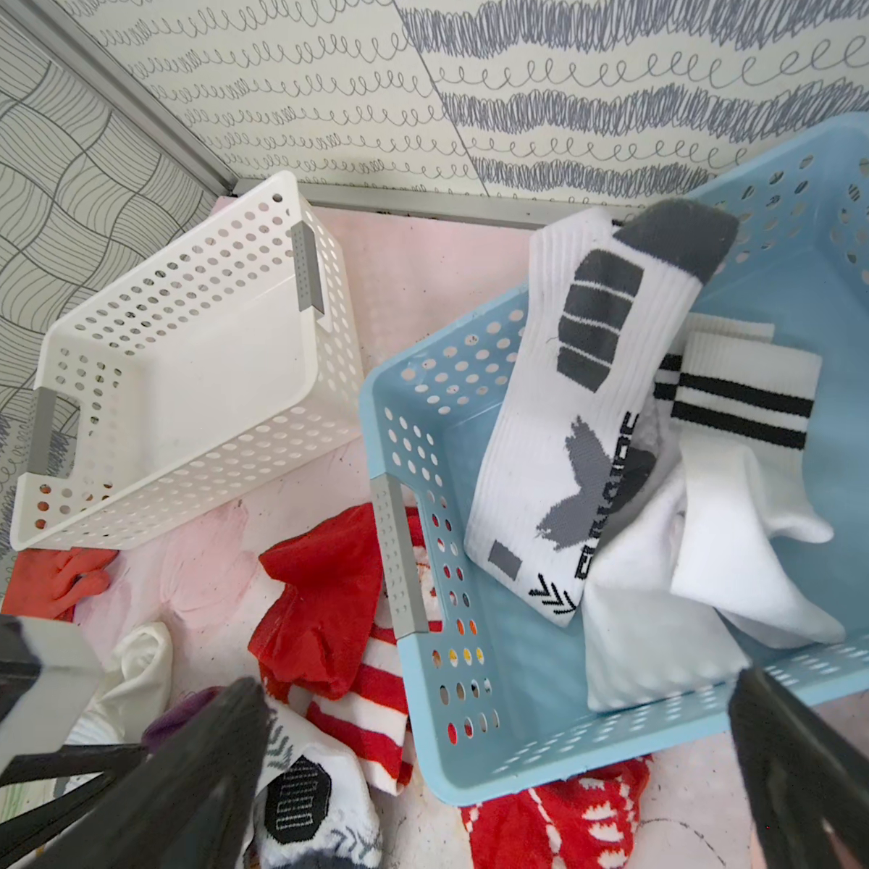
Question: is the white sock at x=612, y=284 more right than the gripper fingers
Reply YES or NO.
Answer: YES

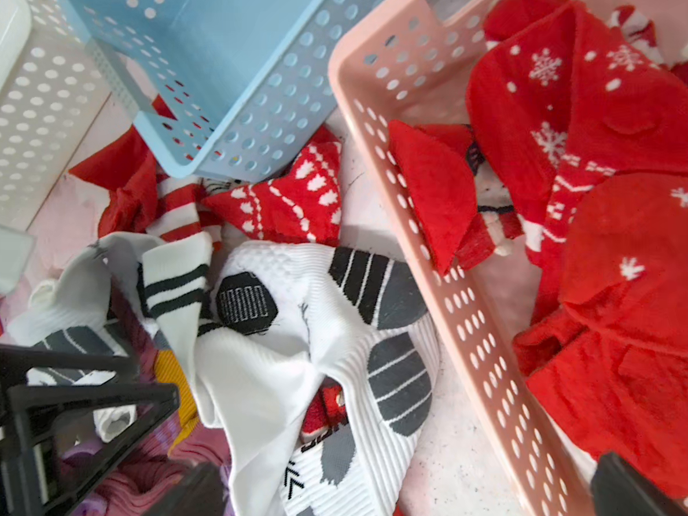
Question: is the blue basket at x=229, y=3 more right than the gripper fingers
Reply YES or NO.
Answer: NO

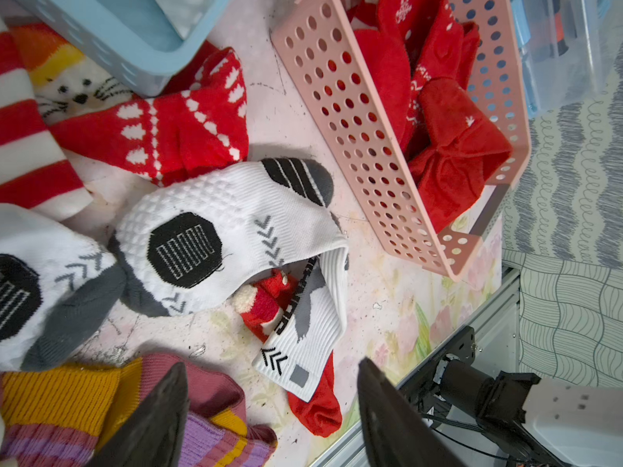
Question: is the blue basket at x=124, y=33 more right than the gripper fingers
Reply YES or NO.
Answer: NO

